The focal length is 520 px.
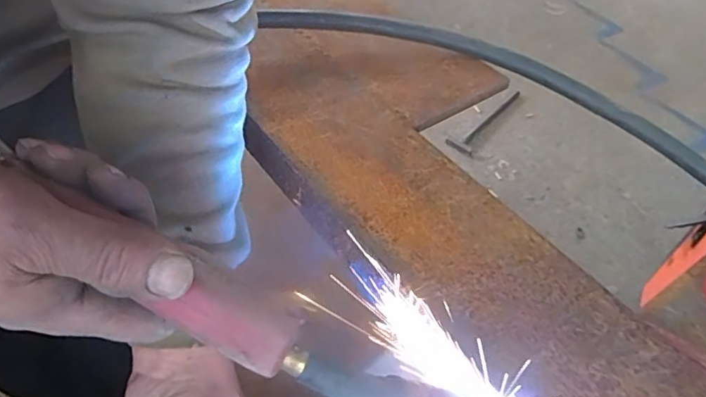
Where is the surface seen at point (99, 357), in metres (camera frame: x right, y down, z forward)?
(-0.417, 0.260, 0.831)

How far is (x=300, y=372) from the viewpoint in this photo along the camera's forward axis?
215 mm

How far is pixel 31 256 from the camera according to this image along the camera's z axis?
180 mm

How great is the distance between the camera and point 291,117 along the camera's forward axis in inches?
15.94

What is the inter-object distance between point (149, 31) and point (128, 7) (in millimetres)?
20

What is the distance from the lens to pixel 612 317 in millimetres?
305

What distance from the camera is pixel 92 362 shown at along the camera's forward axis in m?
0.831

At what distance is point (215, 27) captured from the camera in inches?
12.26

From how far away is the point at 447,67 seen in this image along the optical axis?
46.4cm

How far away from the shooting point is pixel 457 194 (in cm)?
36.1

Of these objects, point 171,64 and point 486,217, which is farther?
point 486,217

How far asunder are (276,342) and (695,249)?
928mm

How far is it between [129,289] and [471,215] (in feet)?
0.737

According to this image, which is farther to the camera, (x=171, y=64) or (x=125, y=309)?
(x=171, y=64)

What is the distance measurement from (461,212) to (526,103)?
1.566 meters

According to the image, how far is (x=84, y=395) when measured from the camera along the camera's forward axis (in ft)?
2.726

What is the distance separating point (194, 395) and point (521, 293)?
20.2 centimetres

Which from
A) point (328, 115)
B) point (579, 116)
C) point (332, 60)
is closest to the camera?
point (328, 115)

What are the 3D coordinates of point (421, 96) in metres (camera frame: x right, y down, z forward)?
(0.055, -0.084, 0.435)

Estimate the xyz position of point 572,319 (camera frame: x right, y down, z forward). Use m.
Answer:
(0.123, 0.068, 0.302)

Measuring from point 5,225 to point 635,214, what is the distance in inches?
63.98

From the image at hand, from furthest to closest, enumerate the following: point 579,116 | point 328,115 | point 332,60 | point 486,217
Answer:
point 579,116
point 332,60
point 328,115
point 486,217

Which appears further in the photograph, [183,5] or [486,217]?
[486,217]
